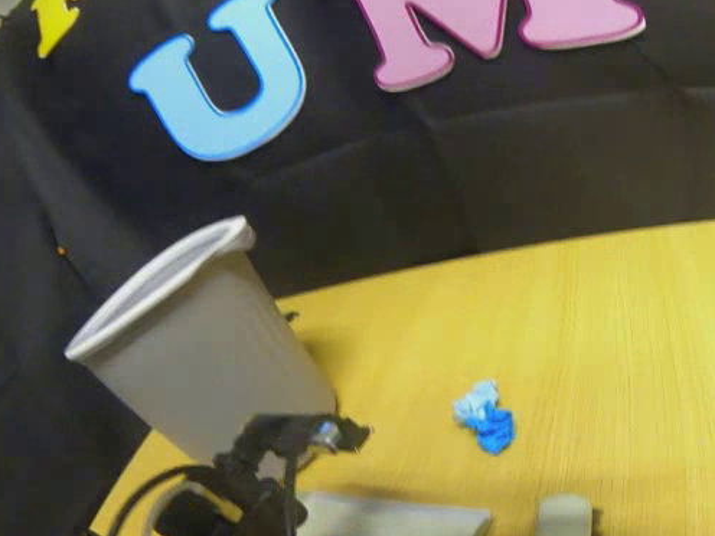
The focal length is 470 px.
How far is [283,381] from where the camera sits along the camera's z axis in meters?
0.432

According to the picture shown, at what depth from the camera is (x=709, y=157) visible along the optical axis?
433 millimetres

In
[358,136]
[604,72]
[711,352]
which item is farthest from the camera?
[358,136]

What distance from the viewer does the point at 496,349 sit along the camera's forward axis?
468 mm

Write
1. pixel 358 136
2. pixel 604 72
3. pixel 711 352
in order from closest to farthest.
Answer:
pixel 711 352
pixel 604 72
pixel 358 136

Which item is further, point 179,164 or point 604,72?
point 179,164

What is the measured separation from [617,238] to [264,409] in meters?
0.519

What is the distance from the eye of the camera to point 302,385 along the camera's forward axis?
45.3 cm

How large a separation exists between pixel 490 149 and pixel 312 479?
0.487m

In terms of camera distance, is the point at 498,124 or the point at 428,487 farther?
the point at 498,124

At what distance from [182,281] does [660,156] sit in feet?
1.764

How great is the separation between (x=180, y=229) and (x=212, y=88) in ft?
1.101

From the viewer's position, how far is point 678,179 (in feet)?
1.540

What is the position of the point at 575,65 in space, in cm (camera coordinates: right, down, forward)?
(22.5, -28.6, 45.2)

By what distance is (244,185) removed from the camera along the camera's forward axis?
0.760m

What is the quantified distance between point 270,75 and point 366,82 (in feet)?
0.508

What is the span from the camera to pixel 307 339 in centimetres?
71.5

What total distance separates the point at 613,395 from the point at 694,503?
0.451 ft

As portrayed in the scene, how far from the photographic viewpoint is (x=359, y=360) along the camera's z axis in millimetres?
578

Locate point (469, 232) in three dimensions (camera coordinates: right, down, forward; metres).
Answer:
(0.157, -0.060, 0.648)

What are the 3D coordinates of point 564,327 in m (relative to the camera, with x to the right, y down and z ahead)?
(0.218, 0.068, 0.448)

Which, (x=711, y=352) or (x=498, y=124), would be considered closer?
(x=711, y=352)

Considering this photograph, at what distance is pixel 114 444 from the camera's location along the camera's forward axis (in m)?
0.855
